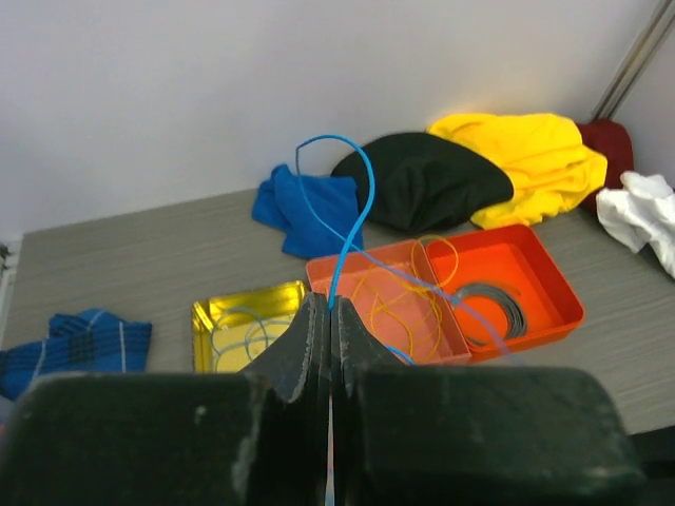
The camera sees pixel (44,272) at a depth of 68 cm.
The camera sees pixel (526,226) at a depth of 66 cm.
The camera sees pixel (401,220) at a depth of 67 cm.
